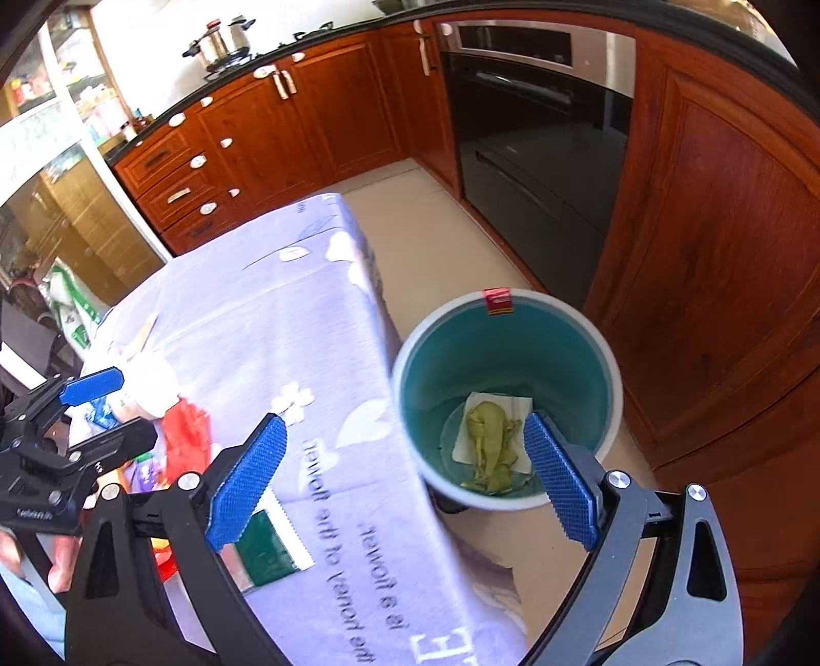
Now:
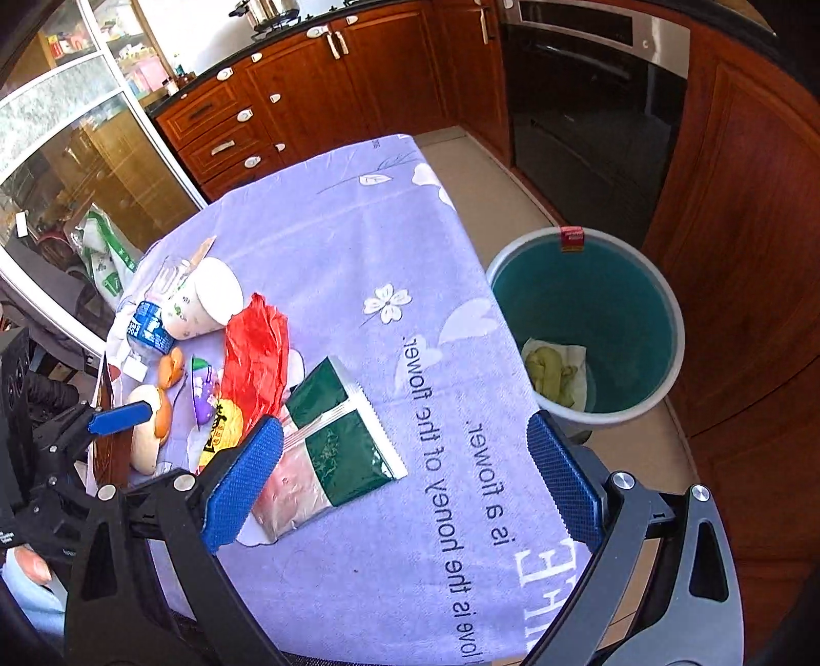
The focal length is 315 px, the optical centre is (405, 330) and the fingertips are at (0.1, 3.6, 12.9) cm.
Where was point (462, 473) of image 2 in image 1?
[358, 568]
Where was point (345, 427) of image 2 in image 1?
[257, 523]
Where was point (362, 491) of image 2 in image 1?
[275, 577]
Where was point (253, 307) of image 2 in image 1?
[179, 405]
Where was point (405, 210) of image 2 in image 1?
[314, 294]
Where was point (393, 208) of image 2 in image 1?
[304, 291]
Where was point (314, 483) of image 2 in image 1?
[241, 566]
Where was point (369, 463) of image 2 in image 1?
[278, 555]
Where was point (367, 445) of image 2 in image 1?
[276, 540]
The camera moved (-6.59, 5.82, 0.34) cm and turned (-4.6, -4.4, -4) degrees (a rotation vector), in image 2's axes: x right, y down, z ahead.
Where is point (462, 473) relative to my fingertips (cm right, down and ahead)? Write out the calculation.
In image 1: (358, 568)
Lens distortion: too large to triangulate
Depth ≈ 18.1 cm
Right of the camera ≈ 3.5 cm
Down from the camera ≈ 9.0 cm
From the fingertips = (right, down, depth) - fingertips = (3.5, 9.0, 18.1) - (0.1, 3.6, 12.9) = (3.4, 5.4, 5.2) cm
Would closing now pinch that exact spot? no
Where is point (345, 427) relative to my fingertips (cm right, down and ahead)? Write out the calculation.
In image 1: (257, 523)
Lens distortion: too large to triangulate
Depth ≈ 20.4 cm
Right of the camera ≈ -4.1 cm
Down from the camera ≈ 6.6 cm
From the fingertips = (right, down, depth) - fingertips = (-4.1, 6.6, 20.4) - (0.1, 3.6, 12.9) = (-4.2, 3.0, 7.5) cm
Would closing now pinch that exact spot? no
